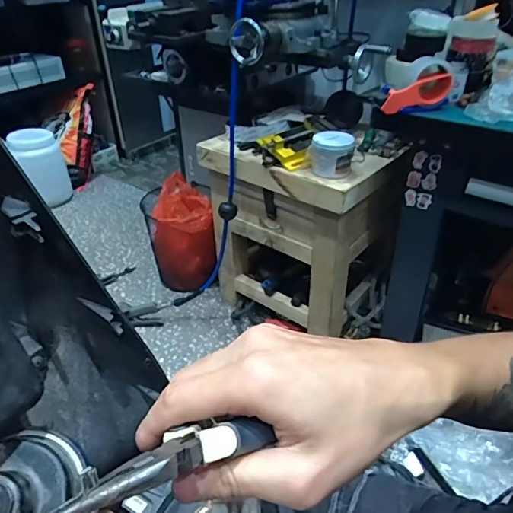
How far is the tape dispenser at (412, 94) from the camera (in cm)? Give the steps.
Opposite edges: (383, 101), (451, 87)
True size: about 16.1 cm
Size in pixels = sqrt((451 - 383)^2 + (101 - 87)^2) = 69 px
Focal length: about 440 px
Depth = focal length * true size / size in pixels = 440 * 16.1 / 69 = 102.7 cm
